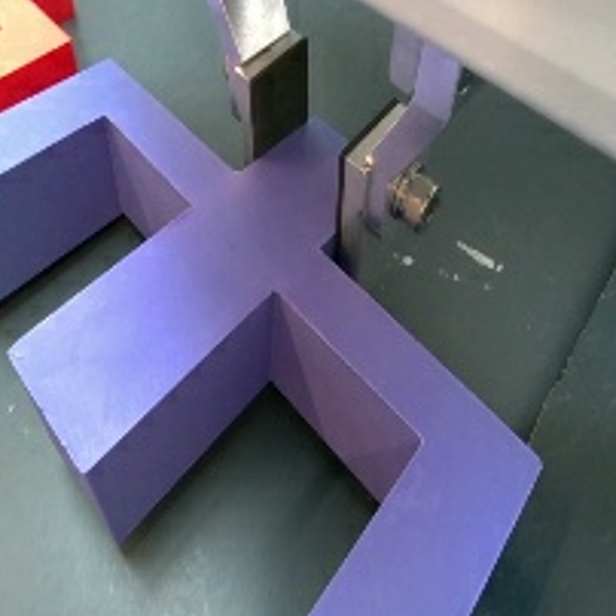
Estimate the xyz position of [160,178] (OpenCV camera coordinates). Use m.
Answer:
(-0.044, -0.029, 0.139)

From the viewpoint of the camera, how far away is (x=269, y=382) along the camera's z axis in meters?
0.145

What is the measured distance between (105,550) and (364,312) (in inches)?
3.14

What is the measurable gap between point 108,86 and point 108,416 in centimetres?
9.5

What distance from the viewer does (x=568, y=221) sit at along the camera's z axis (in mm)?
193

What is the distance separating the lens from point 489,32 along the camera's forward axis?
0.228 ft

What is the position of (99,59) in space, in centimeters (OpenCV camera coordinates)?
(-9.4, -8.4, 21.3)

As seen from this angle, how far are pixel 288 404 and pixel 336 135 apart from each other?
6.6 centimetres

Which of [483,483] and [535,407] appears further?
[535,407]

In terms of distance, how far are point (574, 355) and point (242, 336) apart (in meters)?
0.104

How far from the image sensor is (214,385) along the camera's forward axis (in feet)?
0.387

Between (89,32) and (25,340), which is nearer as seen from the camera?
(25,340)

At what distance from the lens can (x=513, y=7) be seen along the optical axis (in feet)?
0.217

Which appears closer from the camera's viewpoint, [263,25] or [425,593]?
[425,593]

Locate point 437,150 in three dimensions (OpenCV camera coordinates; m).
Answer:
(0.055, -0.050, 0.206)

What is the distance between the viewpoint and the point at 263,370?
0.136 metres

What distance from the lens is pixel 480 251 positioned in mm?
180

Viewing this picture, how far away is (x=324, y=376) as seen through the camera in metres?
0.120

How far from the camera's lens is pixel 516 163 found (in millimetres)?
208

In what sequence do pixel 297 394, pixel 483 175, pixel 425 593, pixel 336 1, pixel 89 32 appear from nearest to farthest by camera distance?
1. pixel 425 593
2. pixel 297 394
3. pixel 483 175
4. pixel 89 32
5. pixel 336 1

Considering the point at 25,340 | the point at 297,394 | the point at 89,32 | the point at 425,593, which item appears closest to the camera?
the point at 425,593

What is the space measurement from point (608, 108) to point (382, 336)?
62 mm
